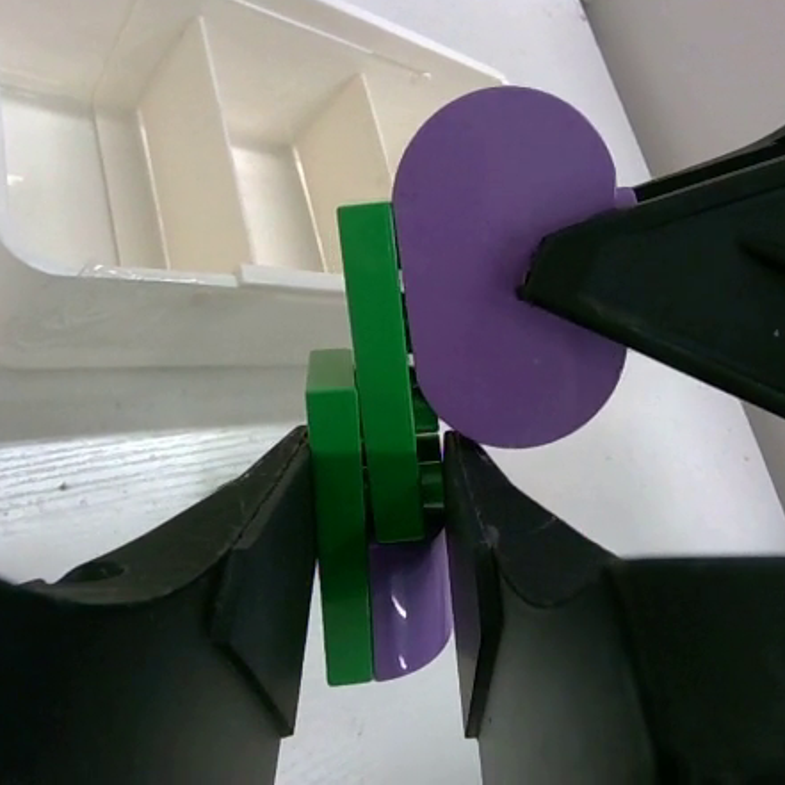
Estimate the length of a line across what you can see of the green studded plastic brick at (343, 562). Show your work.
Real size ≈ 6.5 cm
Opposite edges: (328, 352), (353, 682)
Size in the image = √((353 − 328)² + (682 − 352)²) = 331 px
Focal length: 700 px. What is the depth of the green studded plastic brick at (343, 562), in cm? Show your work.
Depth = focal length × real size / size in the image = 700 × 6.5 / 331 = 13.7 cm
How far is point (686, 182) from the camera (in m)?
0.149
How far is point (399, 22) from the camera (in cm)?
51.6
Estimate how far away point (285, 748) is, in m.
0.095
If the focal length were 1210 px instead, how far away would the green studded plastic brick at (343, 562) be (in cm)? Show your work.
Depth = focal length × real size / size in the image = 1210 × 6.5 / 331 = 23.8 cm
